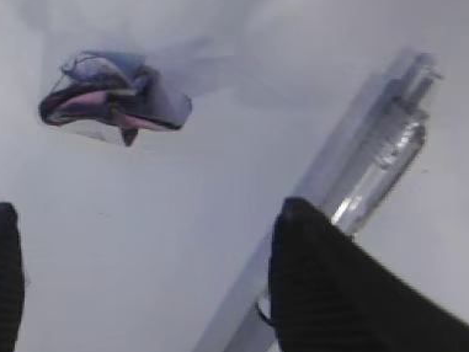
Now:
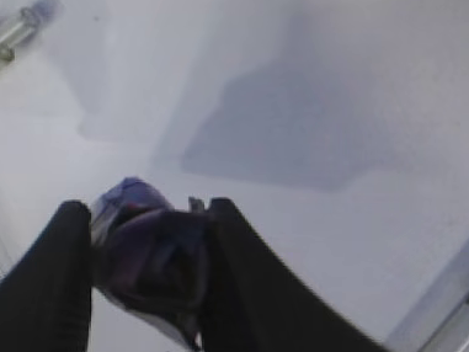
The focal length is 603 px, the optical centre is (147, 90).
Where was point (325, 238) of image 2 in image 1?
[236, 91]
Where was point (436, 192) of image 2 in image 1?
[330, 43]
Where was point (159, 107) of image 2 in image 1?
out of view
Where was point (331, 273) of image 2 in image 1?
[242, 126]
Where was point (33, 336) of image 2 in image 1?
on the gripper
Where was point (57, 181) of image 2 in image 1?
out of view
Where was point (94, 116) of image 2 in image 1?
out of view
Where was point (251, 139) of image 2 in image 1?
out of view
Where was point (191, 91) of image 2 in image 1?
out of view
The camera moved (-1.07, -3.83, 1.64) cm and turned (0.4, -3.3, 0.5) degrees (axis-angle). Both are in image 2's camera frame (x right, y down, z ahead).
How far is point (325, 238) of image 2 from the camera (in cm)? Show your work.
Match in image 1: (236, 91)
Lens distortion: small
Without the rotation = (236, 91) rotated by (-0.4, 3.3, -0.5) degrees = (272, 94)
Shift in y = 94 − 238 = -144 px
Pixels from centre = 94 − 90 = 4 px
Depth = (focal length × move down − pixels from centre × move ahead) ÷ shift = (603 × (-3.83) − 4 × 1.64) ÷ (-144) = (-2309.49 − 6.56) ÷ (-144) = -2316.05 ÷ (-144) = 16.1 cm
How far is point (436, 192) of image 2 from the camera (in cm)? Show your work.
Match in image 1: (330, 43)
Lens distortion: small
Without the rotation = (330, 43) rotated by (-0.4, 3.3, -0.5) degrees = (368, 45)
Shift in y = 45 − 192 = -147 px
Pixels from centre = 45 − 90 = -45 px
Depth = (focal length × move down − pixels from centre × move ahead) ÷ shift = (603 × (-3.83) − (-45) × 1.64) ÷ (-147) = (-2309.49 − (-73.8)) ÷ (-147) = -2235.69 ÷ (-147) = 15.2 cm
